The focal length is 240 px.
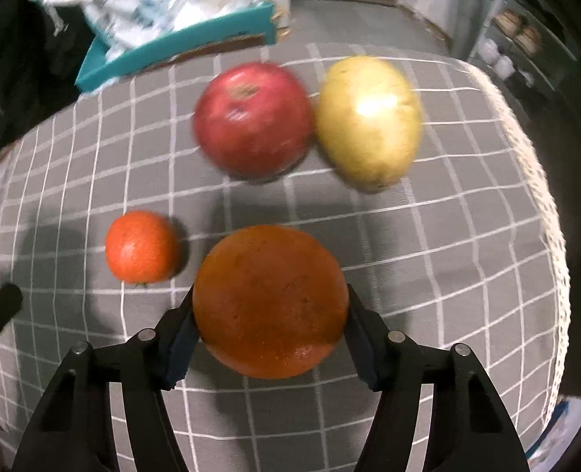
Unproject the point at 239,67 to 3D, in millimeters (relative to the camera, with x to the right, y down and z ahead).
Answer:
(-26, -89, 104)

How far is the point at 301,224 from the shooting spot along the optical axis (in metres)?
0.147

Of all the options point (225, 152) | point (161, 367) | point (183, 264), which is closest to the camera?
point (161, 367)

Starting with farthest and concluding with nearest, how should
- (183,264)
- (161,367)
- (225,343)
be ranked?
(183,264) → (225,343) → (161,367)

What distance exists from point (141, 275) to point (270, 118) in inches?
4.06

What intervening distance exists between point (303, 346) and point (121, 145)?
0.200m

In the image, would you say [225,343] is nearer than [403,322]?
Yes

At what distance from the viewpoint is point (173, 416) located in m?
0.107

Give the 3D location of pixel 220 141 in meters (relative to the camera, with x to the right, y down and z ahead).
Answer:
(-0.033, -0.046, 0.107)

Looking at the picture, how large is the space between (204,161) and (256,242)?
9.7 centimetres

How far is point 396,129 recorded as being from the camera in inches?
4.07

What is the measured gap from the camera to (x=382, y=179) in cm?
12.5

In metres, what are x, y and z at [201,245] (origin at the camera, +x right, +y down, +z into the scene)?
(-0.055, 0.006, 0.143)

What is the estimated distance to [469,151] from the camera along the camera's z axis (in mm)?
148

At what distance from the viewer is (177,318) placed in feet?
0.267

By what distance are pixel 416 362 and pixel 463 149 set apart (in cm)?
17.0

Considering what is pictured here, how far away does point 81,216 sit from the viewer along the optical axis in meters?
0.144

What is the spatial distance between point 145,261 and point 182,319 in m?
0.044

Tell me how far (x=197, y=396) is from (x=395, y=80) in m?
0.208

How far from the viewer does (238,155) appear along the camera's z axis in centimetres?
11.4

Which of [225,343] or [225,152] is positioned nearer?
[225,343]

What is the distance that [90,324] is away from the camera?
12.3 centimetres

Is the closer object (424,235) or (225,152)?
(225,152)
